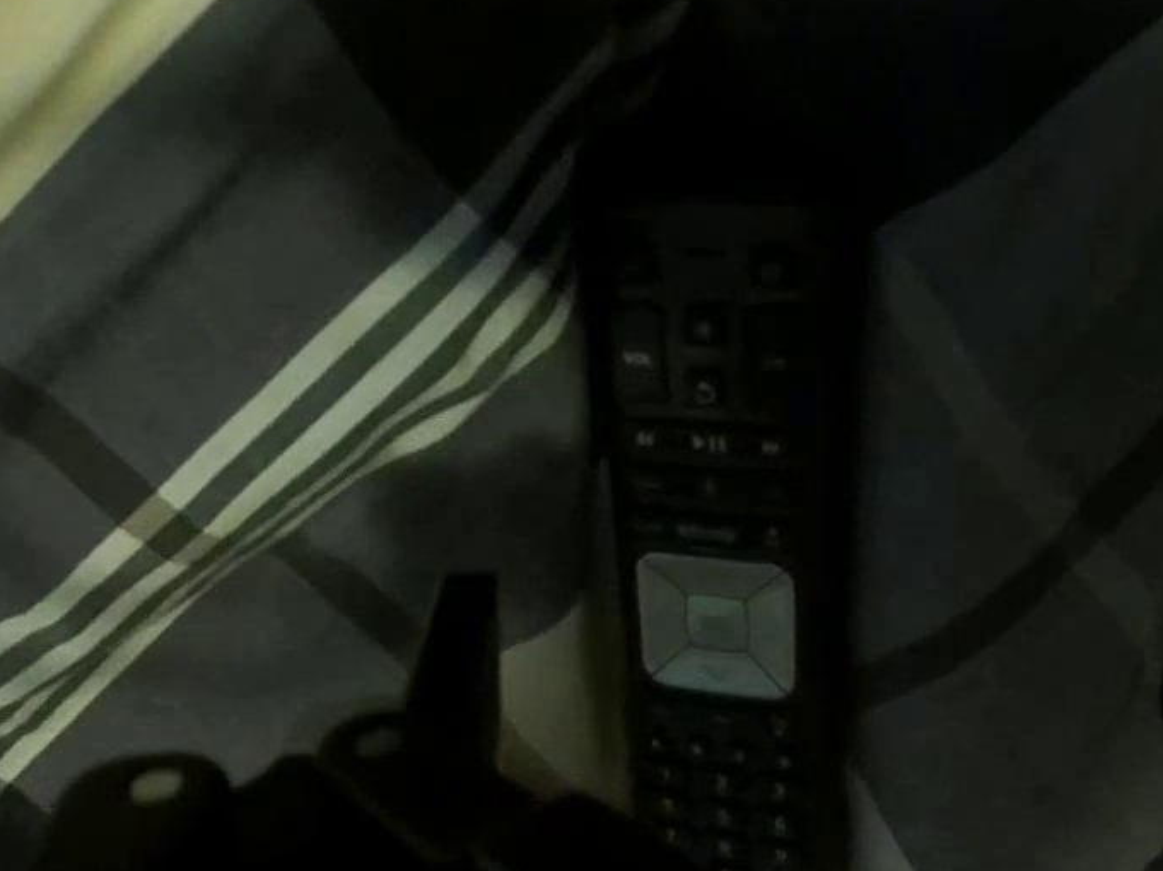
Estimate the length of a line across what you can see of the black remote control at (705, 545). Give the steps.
Actual size ≈ 4.8 cm
Opposite edges: (616, 543), (852, 550)
Apparent size = √((852 − 616)² + (550 − 543)²) = 236 px
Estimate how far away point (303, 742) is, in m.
0.265
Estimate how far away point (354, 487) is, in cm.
23.7
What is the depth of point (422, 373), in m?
0.220
